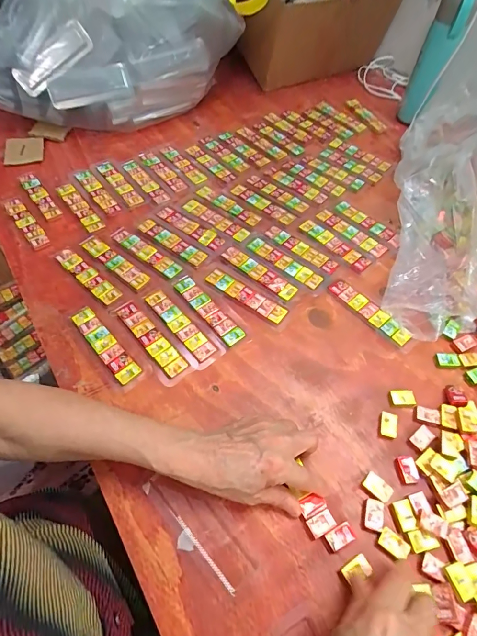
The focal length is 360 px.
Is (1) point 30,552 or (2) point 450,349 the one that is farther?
(2) point 450,349

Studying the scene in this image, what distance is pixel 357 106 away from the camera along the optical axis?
29.99 inches

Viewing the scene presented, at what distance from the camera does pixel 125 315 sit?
1.510 ft

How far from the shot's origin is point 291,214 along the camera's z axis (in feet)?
1.886

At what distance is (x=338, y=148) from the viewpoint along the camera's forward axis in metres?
0.673

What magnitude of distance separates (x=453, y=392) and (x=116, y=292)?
0.425 m

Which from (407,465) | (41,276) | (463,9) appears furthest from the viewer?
(463,9)

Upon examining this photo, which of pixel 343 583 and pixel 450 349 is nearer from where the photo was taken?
pixel 343 583

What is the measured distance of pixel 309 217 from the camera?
22.39 inches

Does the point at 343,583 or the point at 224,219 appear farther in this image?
the point at 224,219

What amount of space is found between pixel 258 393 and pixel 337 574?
0.181m

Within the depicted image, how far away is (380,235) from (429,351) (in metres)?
0.198

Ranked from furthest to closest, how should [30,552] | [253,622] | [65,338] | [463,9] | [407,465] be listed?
[463,9], [65,338], [407,465], [253,622], [30,552]

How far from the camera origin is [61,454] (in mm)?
319

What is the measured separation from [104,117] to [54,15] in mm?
151

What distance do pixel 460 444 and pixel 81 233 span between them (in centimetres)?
55.5

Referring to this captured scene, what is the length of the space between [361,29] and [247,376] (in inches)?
30.12

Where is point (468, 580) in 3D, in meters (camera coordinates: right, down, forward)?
(0.199, 0.226, 0.312)

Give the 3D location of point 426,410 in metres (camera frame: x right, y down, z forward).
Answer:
(0.207, 0.102, 0.400)

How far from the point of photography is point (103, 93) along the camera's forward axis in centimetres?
63.4

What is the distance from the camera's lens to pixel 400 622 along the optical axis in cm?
24.8

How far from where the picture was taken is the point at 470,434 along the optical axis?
1.265ft

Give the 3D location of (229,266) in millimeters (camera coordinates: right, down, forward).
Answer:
(-12, -72, 508)
